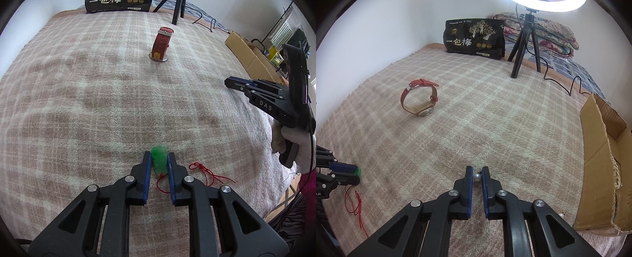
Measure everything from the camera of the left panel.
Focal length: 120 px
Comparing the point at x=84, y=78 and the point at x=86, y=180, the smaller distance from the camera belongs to the point at x=86, y=180.
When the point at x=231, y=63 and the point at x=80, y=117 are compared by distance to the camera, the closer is the point at x=80, y=117.
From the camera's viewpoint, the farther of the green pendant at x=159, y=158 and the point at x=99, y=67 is the point at x=99, y=67.
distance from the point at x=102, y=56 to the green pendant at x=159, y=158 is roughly 17cm
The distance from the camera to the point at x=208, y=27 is 37cm.
